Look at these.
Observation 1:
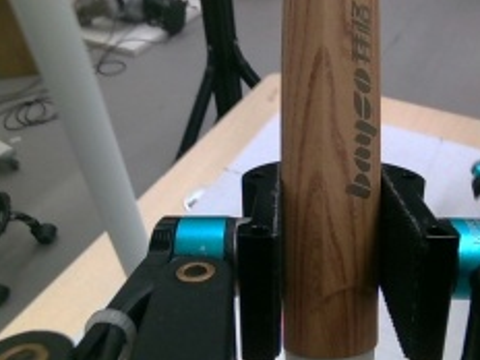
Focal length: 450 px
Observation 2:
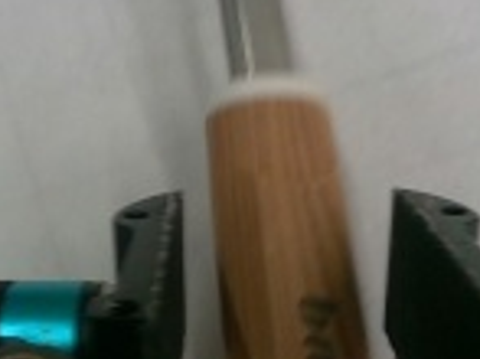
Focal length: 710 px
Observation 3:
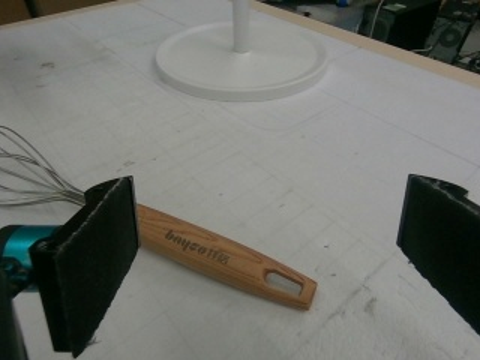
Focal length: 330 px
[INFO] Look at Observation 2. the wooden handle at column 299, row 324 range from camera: 0.10 m
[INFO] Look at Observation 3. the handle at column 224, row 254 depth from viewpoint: 0.18 m
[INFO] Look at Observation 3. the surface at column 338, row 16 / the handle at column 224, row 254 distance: 2.05 m
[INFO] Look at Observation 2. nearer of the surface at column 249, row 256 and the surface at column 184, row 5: The surface at column 249, row 256
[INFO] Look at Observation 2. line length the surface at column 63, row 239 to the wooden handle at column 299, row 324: 0.05 m
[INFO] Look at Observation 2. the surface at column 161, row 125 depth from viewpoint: 0.13 m
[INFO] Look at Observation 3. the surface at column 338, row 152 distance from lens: 0.27 m
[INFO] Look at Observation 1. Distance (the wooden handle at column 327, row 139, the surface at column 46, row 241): 1.49 m
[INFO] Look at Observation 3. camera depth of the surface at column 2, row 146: 0.28 m
